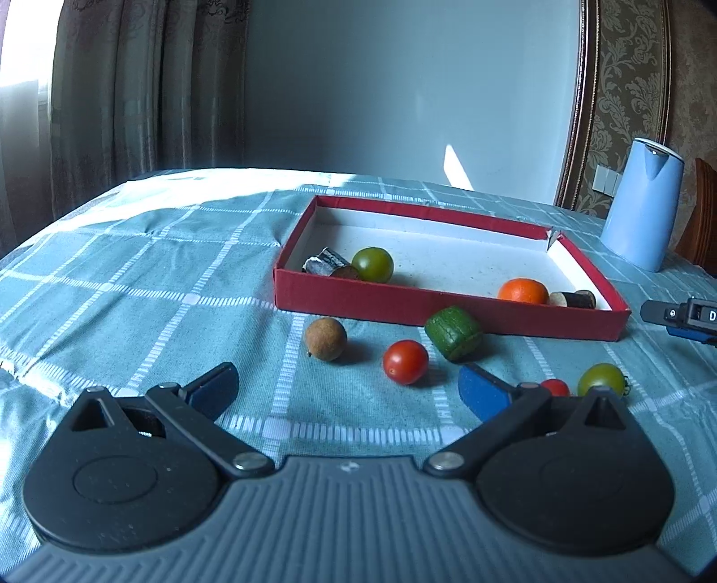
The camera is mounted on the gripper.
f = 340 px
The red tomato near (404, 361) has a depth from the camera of 0.181 m.
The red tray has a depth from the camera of 0.220 m.
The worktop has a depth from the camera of 0.240 m.
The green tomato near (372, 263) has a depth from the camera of 0.258 m.
